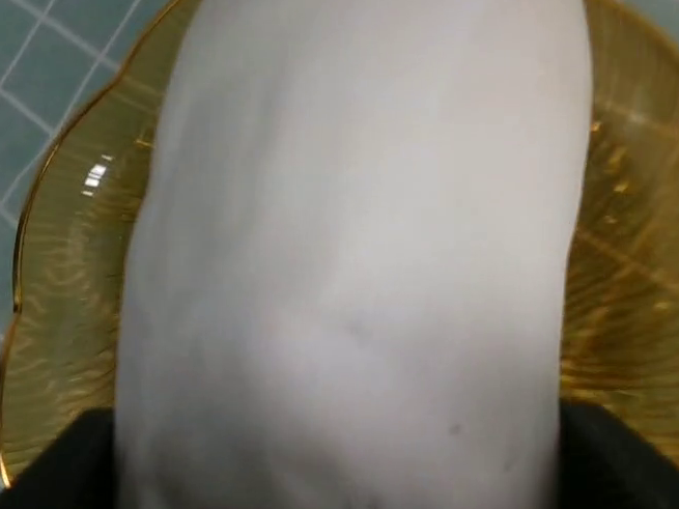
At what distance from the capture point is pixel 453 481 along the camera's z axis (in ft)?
0.294

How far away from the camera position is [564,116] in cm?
10.5

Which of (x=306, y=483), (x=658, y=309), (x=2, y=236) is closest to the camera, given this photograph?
(x=306, y=483)

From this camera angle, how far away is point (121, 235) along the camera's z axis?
354 millimetres

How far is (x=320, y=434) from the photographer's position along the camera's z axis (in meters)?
0.086

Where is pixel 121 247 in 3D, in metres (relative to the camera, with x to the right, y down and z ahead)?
(-0.083, -0.003, 0.354)

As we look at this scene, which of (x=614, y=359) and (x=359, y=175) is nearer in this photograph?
(x=359, y=175)

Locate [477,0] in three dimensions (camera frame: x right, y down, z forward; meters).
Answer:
(0.014, -0.027, 0.099)

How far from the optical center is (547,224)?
10.1 cm

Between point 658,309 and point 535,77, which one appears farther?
point 658,309

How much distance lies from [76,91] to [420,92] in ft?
1.108

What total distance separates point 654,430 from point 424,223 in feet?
0.592

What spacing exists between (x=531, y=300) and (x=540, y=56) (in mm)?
27

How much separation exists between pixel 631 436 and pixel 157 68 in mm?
270

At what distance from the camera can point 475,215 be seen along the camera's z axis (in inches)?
3.71

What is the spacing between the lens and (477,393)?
3.63 inches

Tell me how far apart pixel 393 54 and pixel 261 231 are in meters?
0.022

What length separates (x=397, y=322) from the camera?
8.9 centimetres

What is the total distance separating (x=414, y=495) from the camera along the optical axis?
8.8 cm

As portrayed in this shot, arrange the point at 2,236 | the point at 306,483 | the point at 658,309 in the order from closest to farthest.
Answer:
the point at 306,483, the point at 658,309, the point at 2,236

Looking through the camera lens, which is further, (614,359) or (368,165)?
(614,359)

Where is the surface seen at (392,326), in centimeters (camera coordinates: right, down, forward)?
(0.5, 0.7, 8.9)
